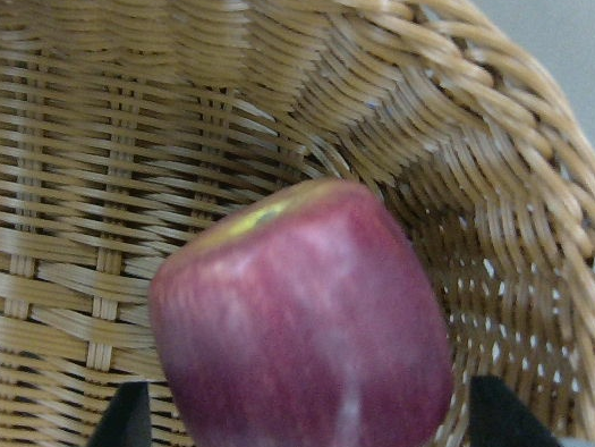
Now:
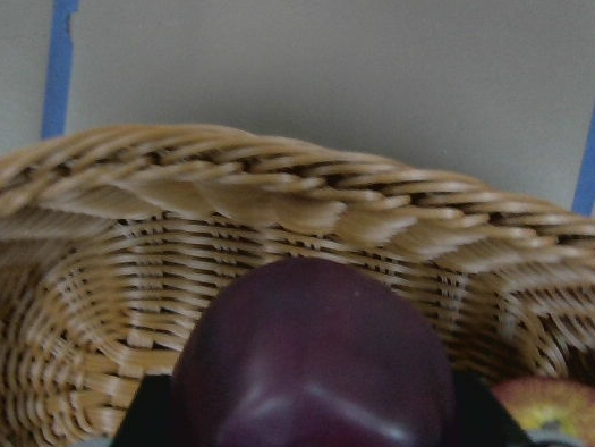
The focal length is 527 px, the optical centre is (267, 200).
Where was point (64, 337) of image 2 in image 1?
out of view
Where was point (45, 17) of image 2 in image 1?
out of view
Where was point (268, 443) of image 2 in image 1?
out of view
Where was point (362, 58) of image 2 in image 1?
out of view
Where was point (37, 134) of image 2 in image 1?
out of view
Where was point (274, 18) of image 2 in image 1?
out of view
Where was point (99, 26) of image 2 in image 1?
out of view
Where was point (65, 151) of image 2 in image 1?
out of view
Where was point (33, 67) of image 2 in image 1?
out of view
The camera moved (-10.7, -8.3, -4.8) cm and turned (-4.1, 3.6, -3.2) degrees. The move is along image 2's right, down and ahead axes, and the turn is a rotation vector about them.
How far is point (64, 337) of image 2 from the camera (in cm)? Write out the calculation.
In image 1: out of view, so can't triangulate
Depth by eye ≈ 22.4 cm
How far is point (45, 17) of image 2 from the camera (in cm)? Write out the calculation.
In image 1: out of view, so can't triangulate
Depth by eye ≈ 21.7 cm
